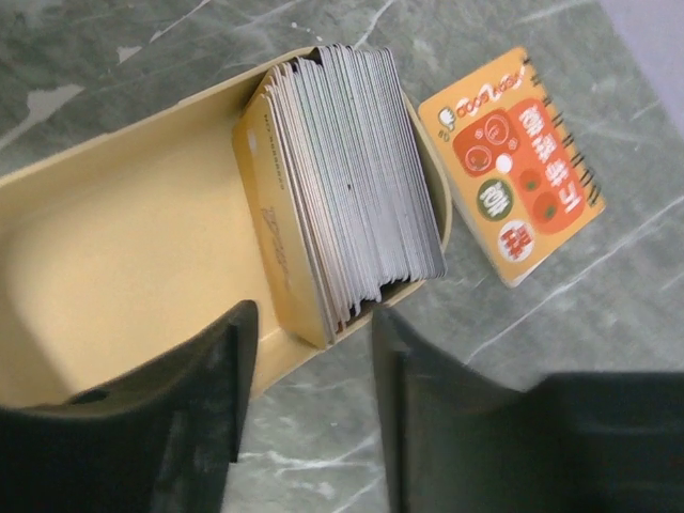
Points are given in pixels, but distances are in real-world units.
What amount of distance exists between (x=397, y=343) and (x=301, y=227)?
0.06 meters

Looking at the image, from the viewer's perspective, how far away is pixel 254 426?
0.666 ft

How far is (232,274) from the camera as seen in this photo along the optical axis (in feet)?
0.65

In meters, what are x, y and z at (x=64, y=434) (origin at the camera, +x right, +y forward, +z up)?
(-0.029, 0.047, -0.019)

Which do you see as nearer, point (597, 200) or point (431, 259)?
point (431, 259)

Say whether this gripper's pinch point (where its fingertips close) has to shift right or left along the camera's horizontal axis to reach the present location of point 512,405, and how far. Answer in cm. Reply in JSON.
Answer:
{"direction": "right", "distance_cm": 2.5}

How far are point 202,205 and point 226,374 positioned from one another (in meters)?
0.10

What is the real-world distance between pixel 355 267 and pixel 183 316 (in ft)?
0.26

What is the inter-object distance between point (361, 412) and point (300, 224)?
0.360 feet

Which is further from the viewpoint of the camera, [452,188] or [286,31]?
[452,188]

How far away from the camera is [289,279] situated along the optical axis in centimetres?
17.7

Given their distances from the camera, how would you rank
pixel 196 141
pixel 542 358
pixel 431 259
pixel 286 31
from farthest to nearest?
pixel 542 358, pixel 286 31, pixel 196 141, pixel 431 259

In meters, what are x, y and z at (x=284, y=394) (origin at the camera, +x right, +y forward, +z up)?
(-0.026, 0.209, -0.062)

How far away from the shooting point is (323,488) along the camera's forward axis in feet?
0.70

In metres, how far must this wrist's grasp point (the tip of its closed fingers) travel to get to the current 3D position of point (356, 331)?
0.08

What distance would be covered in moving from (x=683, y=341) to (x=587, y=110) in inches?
6.53

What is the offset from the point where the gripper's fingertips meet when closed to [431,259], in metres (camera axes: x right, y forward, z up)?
(0.042, 0.022, 0.017)

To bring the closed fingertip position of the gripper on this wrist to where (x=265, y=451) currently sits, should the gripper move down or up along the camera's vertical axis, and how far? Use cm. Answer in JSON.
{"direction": "down", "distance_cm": 6.8}

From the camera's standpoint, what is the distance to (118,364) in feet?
0.59

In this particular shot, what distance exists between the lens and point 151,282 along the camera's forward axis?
186 mm

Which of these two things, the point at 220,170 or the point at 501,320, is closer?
the point at 220,170

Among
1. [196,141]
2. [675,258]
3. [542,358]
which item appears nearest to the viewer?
[196,141]

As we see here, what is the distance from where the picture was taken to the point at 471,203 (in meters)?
0.24

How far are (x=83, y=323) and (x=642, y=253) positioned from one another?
0.32 meters

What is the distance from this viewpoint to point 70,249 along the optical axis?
0.18 metres

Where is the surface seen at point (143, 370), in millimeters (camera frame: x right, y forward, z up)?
(-40, 92, -23)

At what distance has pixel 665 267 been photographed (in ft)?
1.00
